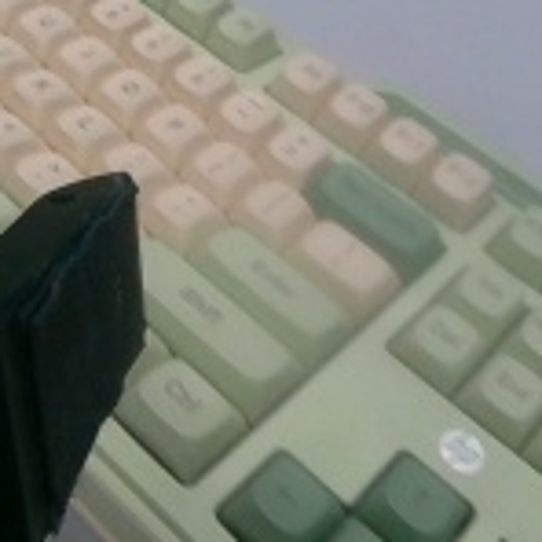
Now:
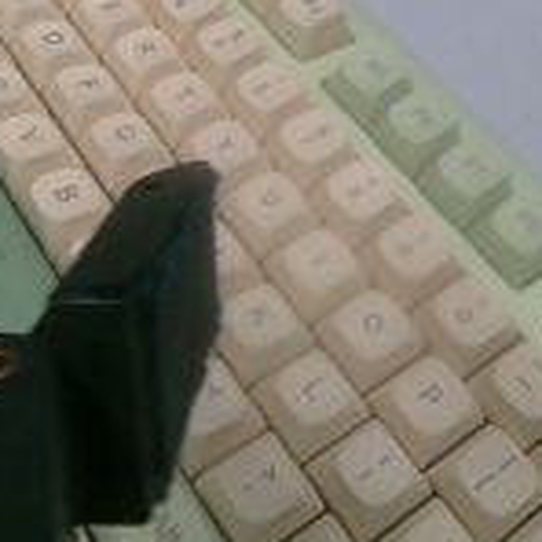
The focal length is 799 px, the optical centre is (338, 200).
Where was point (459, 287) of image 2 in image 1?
[194, 62]
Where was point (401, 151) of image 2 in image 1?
out of view
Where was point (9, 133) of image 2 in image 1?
out of view
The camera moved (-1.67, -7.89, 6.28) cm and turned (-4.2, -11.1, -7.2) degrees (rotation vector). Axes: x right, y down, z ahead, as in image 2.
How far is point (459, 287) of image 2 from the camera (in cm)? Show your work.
In image 1: (194, 62)
Lens distortion: small
Without the rotation = (194, 62) rotated by (4.2, 11.1, 7.2) degrees = (371, -4)
Disparity in y = -4 - 287 = -291 px
Pixels from centre = -4 - 200 = -204 px
Depth = (focal length · move down - pixels from centre · move ahead) / disparity = (799 · (-7.89) - (-204) · 6.28) / (-291) = (-6304.11 - (-1281.12)) / (-291) = -5022.99 / (-291) = 17.3 cm
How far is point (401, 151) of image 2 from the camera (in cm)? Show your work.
In image 1: out of view, so can't triangulate
Depth ≈ 19.8 cm
